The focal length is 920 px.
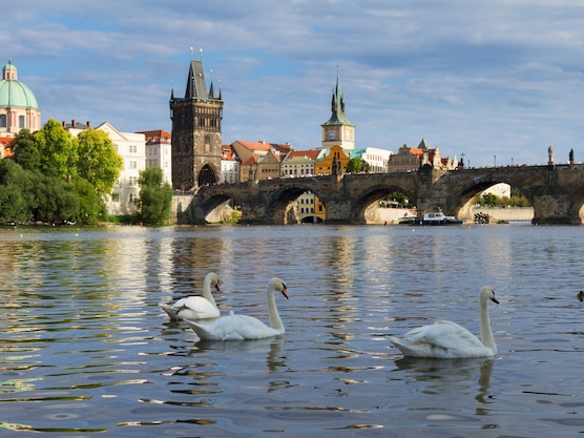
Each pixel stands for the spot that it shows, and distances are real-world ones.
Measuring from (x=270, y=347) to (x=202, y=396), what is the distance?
267 centimetres

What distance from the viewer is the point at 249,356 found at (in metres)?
10.0

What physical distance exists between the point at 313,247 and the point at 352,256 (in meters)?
9.54

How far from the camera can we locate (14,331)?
12.3 m

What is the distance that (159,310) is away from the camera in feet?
48.7

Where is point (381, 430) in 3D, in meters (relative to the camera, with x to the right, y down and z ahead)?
(0.67, 1.58, 6.90)

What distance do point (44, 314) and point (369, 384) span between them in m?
7.28

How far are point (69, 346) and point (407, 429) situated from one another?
5.34m

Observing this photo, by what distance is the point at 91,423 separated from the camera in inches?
278

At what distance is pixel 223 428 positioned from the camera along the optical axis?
696 centimetres

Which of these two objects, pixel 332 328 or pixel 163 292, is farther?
pixel 163 292

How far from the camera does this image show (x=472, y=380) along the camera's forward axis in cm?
874

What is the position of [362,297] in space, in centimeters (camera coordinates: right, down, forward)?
(131, 146, 1710)

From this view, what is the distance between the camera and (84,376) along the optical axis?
353 inches

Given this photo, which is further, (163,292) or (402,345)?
(163,292)

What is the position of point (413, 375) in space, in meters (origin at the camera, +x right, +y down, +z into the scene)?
(1.18, 1.52, 9.01)

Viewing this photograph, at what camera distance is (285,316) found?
45.6ft

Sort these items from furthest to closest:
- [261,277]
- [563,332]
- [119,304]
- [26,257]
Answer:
[26,257] > [261,277] > [119,304] > [563,332]

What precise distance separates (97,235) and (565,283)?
4399 centimetres

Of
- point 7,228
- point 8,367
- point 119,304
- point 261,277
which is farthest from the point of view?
point 7,228

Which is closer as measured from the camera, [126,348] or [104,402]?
[104,402]

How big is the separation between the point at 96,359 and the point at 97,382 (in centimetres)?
135

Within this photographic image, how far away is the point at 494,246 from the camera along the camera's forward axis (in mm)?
42573
